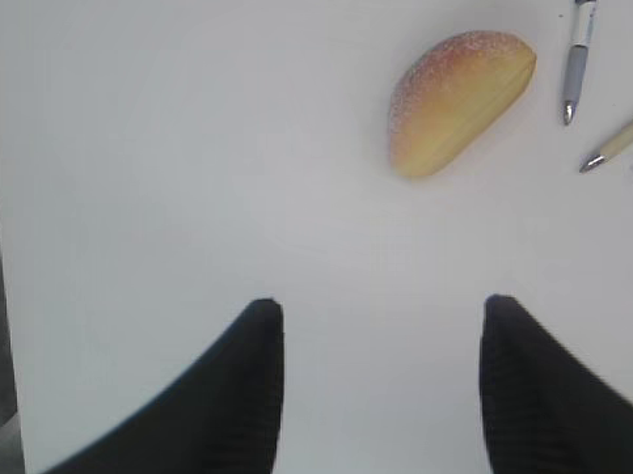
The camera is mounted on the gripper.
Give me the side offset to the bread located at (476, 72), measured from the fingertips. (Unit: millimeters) Maybe 60 mm right.
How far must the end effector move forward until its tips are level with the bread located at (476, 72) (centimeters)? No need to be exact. About 29 cm.
